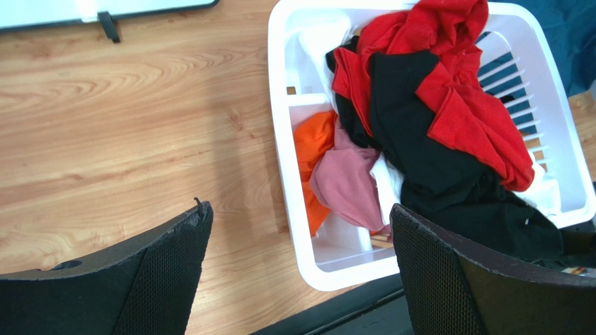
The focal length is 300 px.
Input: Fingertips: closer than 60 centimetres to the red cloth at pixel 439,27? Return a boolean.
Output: true
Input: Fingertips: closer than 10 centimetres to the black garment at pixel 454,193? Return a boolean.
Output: false
